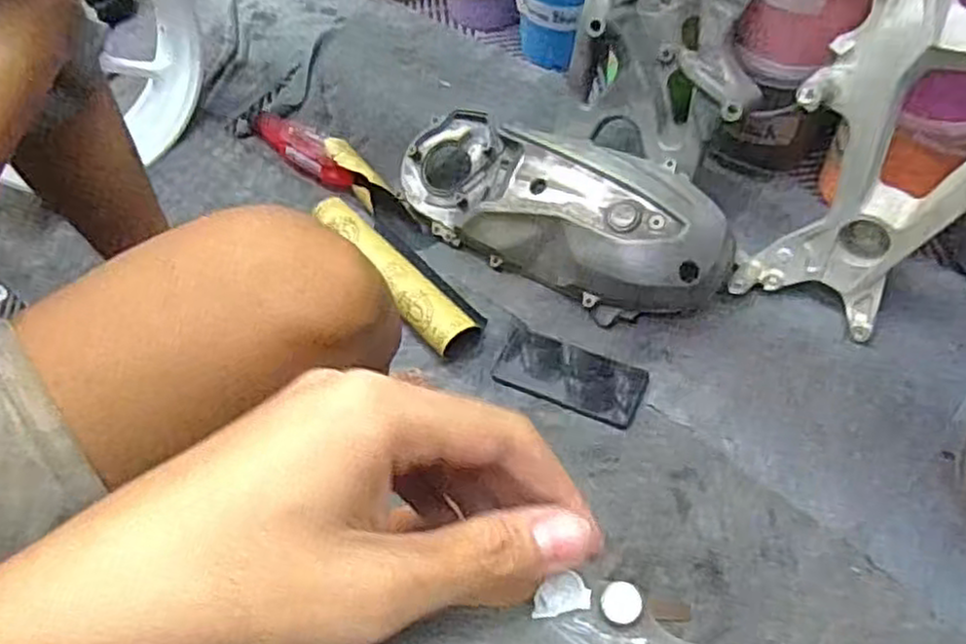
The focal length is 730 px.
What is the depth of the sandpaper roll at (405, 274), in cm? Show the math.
Edges: (318, 203), (463, 342)
Actual size across the line of sight ≈ 24.9 cm
Apparent size = √((463 − 318)² + (342 − 203)²) = 201 px
Depth = focal length × actual size / apparent size = 730 × 24.9 / 201 = 90.4 cm
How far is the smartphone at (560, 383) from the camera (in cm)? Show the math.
Edges: (500, 351), (642, 403)
Actual size across the line of sight ≈ 17.4 cm
Apparent size = √((642 − 500)² + (403 − 351)²) = 151 px
Depth = focal length × actual size / apparent size = 730 × 17.4 / 151 = 84.1 cm
